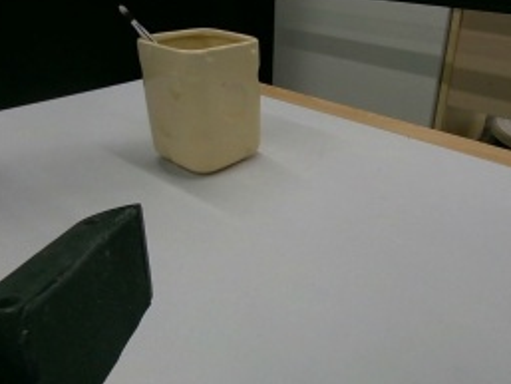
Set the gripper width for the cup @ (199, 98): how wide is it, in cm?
9.9 cm.

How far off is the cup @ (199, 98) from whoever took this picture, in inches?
13.6 in.

